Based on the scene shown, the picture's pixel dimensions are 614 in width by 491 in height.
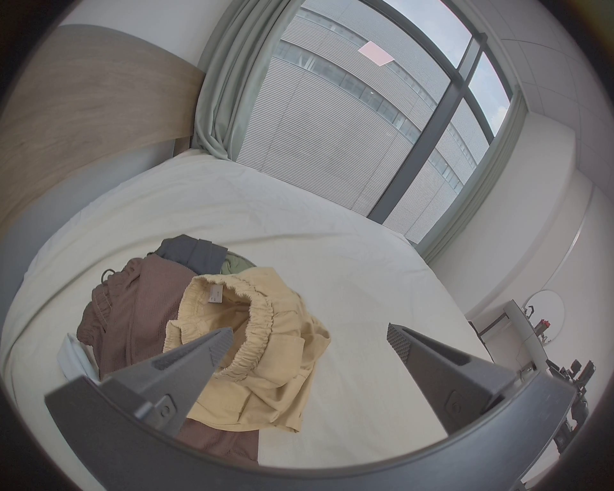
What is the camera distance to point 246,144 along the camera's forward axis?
0.962 m

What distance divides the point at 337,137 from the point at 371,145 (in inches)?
11.26

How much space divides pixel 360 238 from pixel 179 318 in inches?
34.02

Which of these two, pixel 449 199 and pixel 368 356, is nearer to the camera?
pixel 368 356

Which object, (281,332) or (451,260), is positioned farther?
(451,260)

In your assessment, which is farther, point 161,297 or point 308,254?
point 308,254

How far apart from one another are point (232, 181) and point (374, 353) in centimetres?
84.9

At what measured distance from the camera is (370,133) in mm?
1052

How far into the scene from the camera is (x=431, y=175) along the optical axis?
124.1cm

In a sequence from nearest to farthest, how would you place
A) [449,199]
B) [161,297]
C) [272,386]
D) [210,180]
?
[272,386]
[161,297]
[210,180]
[449,199]

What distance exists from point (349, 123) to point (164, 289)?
132.4 cm

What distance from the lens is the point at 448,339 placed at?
527 millimetres

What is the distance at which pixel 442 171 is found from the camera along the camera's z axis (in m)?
1.229

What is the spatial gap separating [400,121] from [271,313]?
5.083ft

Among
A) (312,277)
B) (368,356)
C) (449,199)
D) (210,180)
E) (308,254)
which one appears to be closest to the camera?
(368,356)

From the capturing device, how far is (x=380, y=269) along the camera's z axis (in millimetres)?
710

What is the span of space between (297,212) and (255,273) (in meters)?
0.557

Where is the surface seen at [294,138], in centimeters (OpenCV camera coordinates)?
(-8.2, -73.0, 100.3)

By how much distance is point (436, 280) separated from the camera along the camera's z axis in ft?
3.476

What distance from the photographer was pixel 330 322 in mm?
374

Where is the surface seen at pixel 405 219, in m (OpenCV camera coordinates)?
(0.988, -0.268, 1.501)

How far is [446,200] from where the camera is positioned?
143.0 centimetres

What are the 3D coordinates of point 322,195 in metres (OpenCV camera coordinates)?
(0.129, -0.411, 1.317)
